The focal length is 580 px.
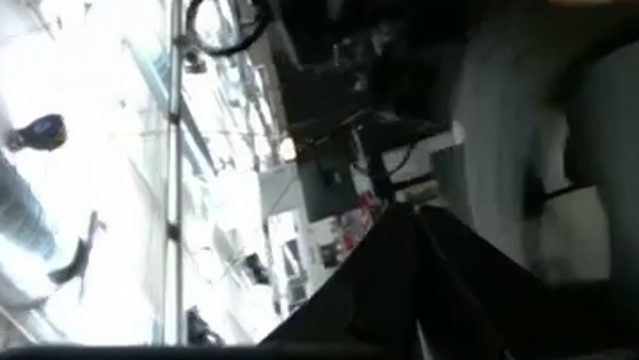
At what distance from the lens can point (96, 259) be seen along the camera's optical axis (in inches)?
149.76

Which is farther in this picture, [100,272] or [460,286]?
[100,272]

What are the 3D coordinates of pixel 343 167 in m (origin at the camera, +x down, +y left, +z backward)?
(-0.106, -0.201, -4.642)

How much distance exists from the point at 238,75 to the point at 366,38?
4.917m

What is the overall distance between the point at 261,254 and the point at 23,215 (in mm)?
2101

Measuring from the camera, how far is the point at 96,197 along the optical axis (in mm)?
4030

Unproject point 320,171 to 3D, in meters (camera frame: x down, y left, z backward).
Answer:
(-0.078, -0.016, -4.636)

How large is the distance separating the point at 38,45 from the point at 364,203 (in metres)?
2.577

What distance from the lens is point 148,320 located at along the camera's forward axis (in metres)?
4.074

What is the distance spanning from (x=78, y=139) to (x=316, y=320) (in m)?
4.379

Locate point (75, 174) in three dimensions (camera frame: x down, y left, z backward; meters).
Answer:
(-0.045, 1.601, -3.953)

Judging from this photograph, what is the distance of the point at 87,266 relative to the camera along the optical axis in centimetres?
355.4

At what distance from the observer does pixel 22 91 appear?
12.382ft

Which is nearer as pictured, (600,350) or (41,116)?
(600,350)

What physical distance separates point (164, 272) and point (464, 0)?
4.207 metres

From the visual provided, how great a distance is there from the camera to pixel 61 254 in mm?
3317

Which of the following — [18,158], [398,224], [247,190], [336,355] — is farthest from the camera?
[247,190]

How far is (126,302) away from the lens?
3.974 m

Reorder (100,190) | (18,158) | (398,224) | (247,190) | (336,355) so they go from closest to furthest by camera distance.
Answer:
(336,355) < (398,224) < (18,158) < (100,190) < (247,190)

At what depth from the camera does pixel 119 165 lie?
4.356 m

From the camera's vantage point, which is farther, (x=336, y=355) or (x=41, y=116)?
(x=41, y=116)

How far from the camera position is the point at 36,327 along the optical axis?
3329mm

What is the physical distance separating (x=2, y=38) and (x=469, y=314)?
4252 mm
